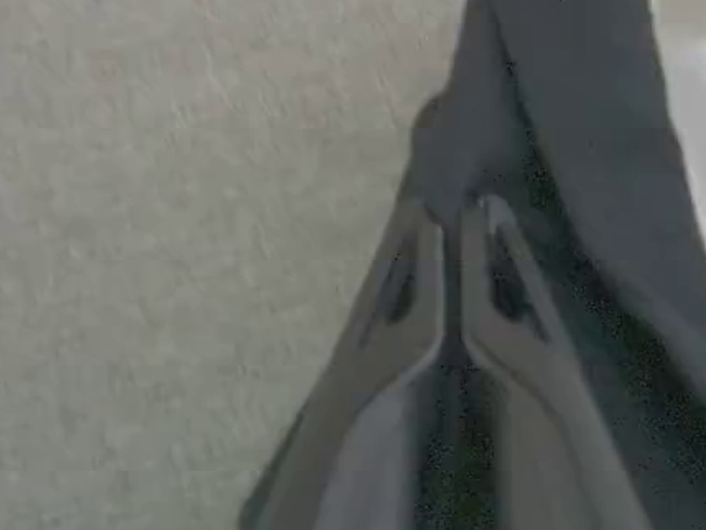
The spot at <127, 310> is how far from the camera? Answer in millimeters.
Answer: 157 mm.
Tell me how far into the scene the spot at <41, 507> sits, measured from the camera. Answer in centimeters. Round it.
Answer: Its depth is about 15 cm.
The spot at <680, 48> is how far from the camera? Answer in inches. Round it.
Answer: About 5 in.
